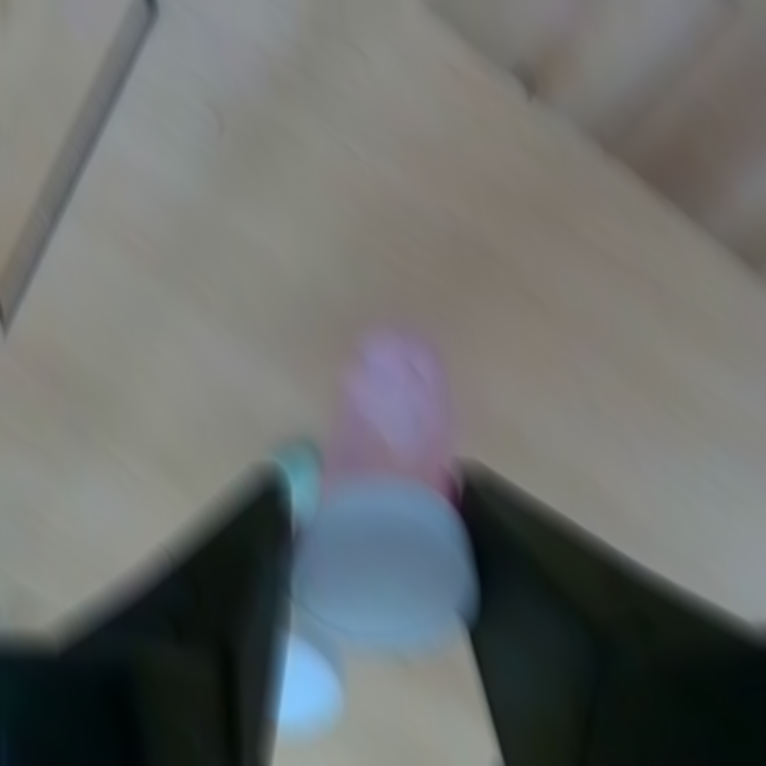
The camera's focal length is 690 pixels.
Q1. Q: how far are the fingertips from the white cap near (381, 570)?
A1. 22 mm

